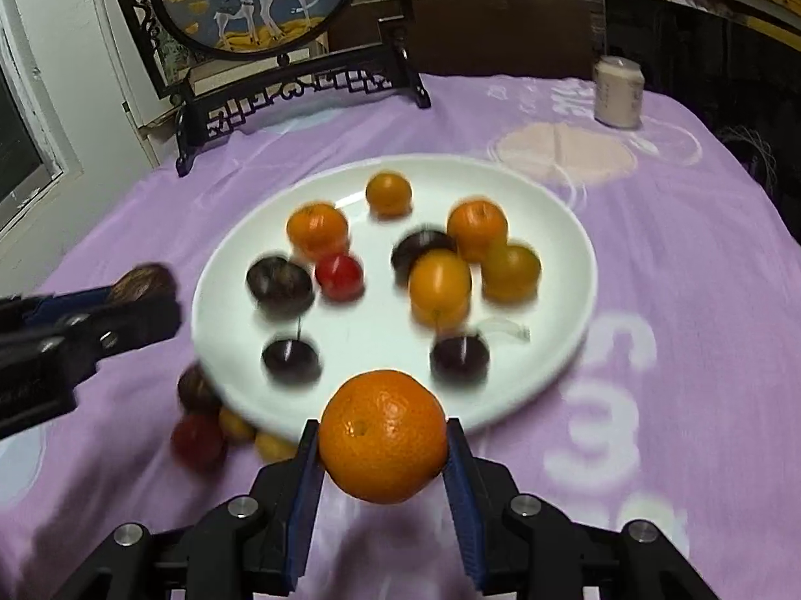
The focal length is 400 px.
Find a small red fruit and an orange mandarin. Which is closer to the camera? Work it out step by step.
Small red fruit: pixel (338, 275), depth ~ 24.1 cm
Orange mandarin: pixel (383, 436), depth ~ 10.0 cm
Depths: 10.0 < 24.1
Closer: orange mandarin
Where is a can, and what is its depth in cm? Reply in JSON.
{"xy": [617, 92], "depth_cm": 36.7}
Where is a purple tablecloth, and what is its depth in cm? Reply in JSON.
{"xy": [716, 309], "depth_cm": 20.2}
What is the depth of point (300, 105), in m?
0.55
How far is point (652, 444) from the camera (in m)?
0.16
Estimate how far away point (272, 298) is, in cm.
23.7
